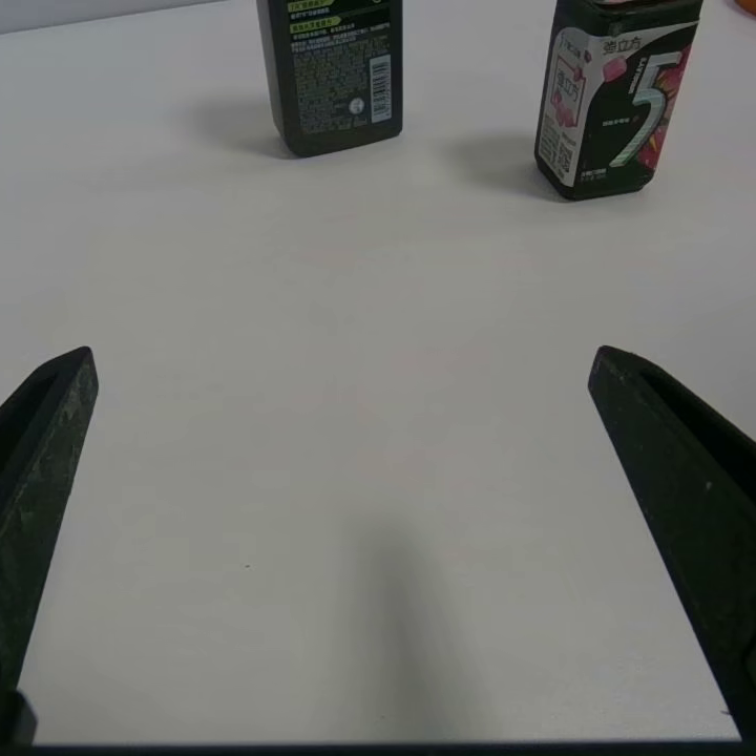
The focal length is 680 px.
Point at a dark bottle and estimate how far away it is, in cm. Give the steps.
Position in the image: (329, 38)
Opposite edges: (268, 78), (401, 78)
Apparent size = 401 - 268 = 133 px
Physical size ≈ 6.6 cm
Depth = focal length * physical size / apparent size = 680 * 6.6 / 133 = 33.7 cm
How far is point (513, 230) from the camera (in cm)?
28.6
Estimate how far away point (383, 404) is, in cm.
22.7
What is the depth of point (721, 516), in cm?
8.5
